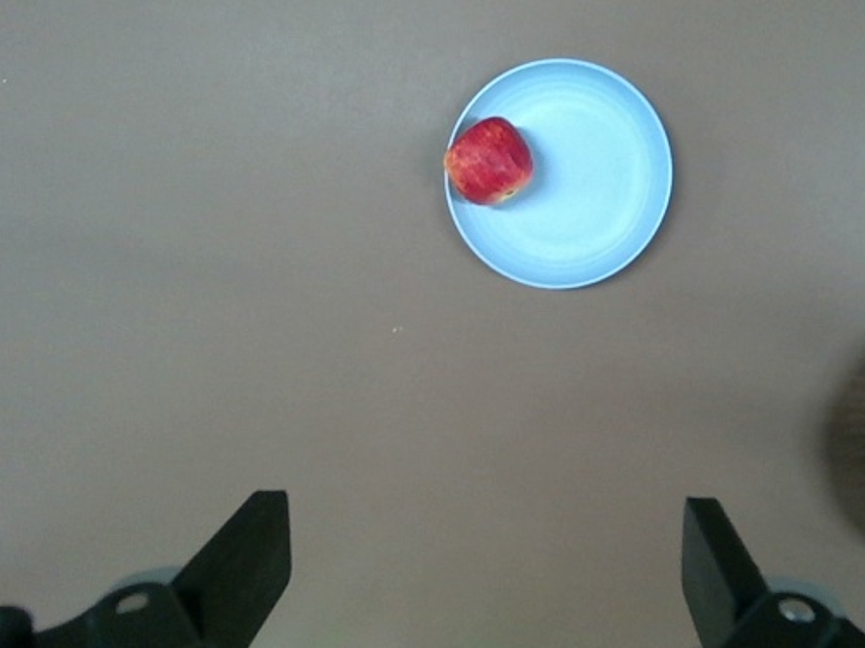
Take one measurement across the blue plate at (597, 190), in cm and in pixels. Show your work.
Real span ≈ 20.1 cm
Edges: (558, 59), (558, 288)
Span in the image = 288 - 59 = 229 px
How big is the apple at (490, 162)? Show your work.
Real span ≈ 7.0 cm
Edges: (453, 187), (524, 140)
Span in the image = √((524 - 453)² + (187 - 140)²) = 85 px
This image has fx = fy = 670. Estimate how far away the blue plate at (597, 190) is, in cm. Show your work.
Depth = focal length · real span / span in the image = 670 · 20.1 / 229 = 58.8 cm
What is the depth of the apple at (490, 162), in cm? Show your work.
Depth = focal length · real span / span in the image = 670 · 7.0 / 85 = 55.2 cm
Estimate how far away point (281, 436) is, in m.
0.674
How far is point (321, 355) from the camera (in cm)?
65.7
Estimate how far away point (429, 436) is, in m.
0.658
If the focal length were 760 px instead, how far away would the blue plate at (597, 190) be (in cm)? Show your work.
Depth = focal length · real span / span in the image = 760 · 20.1 / 229 = 66.7 cm
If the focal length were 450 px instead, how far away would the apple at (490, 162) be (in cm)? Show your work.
Depth = focal length · real span / span in the image = 450 · 7.0 / 85 = 37.1 cm
